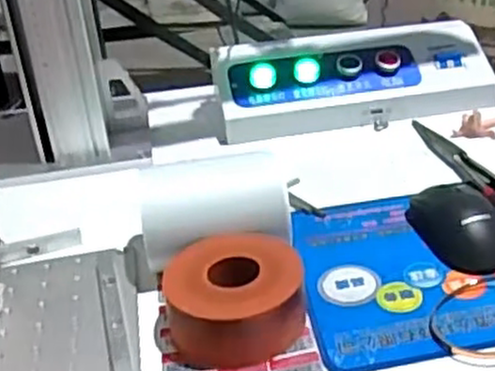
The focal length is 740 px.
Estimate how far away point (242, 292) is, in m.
0.504
